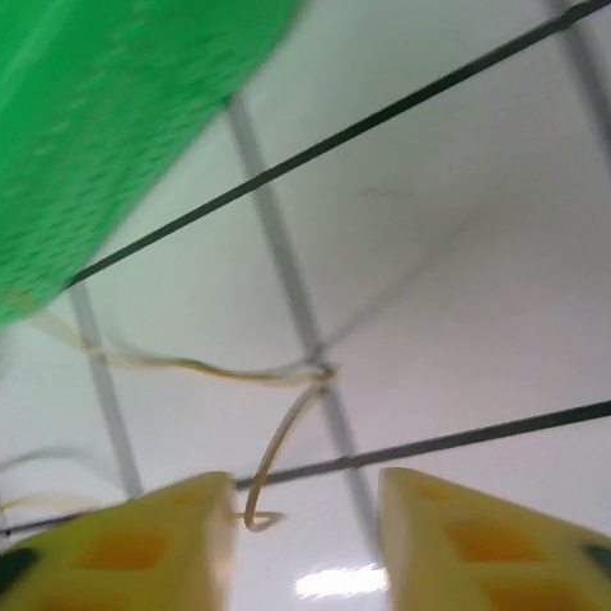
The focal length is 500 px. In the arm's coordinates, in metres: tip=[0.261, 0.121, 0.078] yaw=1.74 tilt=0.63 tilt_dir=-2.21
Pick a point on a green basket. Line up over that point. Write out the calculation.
Green basket: at (40, 113)
Where the gripper would land: (408, 415)
Gap right in the image: about -0.062 m
Gap up in the image: about 0.080 m
Image right, in the arm's axes = (cos(yaw), sin(yaw)) = (cos(1.74), sin(1.74)) = (-0.168, 0.986)
Image up, in the arm's axes = (-sin(yaw), cos(yaw)) = (-0.986, -0.168)
Move = gap right * image right + gap up * image up = -0.062 * (-0.168, 0.986) + 0.080 * (-0.986, -0.168) = (-0.068, -0.075) m
New position = tip + move = (0.261, 0.121) + (-0.068, -0.075) = (0.193, 0.046) m
Distance to move = sqrt((-0.068)^2 + (-0.075)^2) = 0.101 m
Lined up before the move (within 0.02 m)? 0.101 >= 0.02, so no
